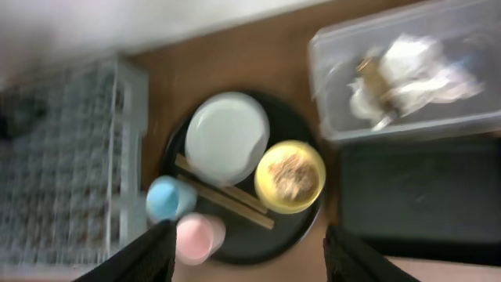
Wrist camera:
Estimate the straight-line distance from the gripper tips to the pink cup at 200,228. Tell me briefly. approx 39.5 cm
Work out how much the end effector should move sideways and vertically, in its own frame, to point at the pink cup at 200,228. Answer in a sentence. The gripper should go 8.8 cm to the left and 26.4 cm down.
